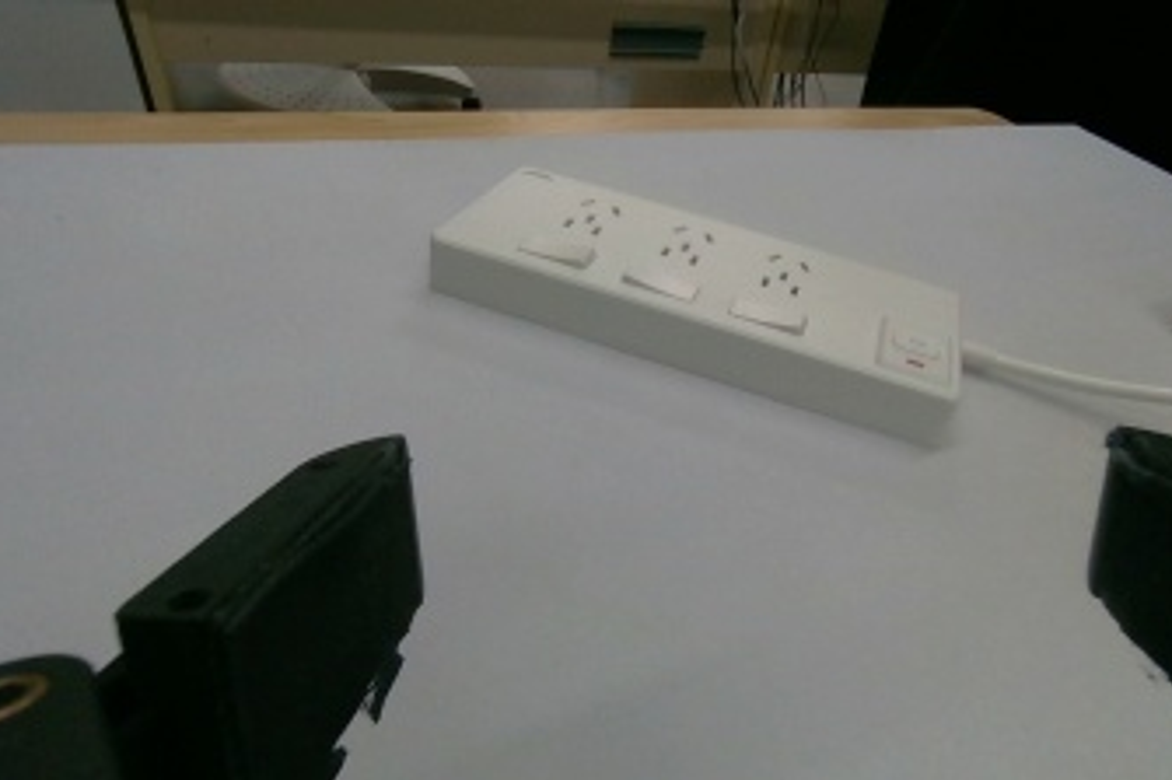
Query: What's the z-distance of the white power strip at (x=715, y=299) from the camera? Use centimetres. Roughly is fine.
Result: The white power strip at (x=715, y=299) sits about 30 centimetres away.
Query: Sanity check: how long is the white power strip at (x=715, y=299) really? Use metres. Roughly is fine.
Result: I'd guess 0.21 metres.
